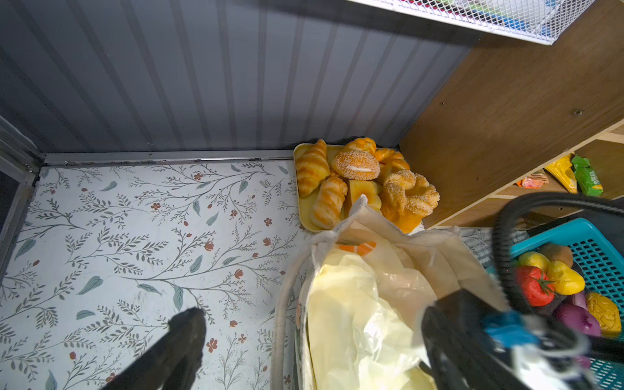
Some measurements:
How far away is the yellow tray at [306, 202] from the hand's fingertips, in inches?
15.6
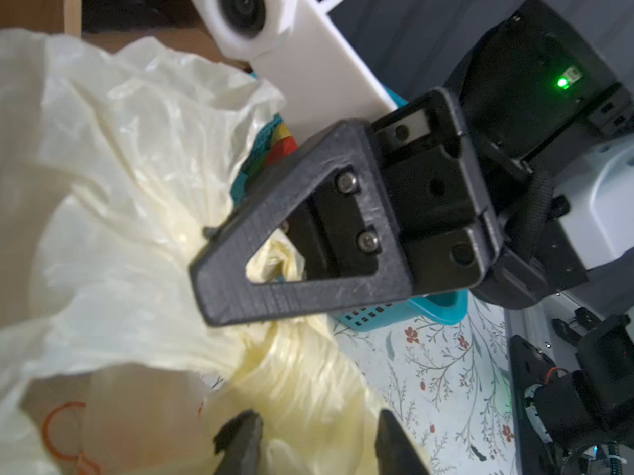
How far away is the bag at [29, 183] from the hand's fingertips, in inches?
3.4
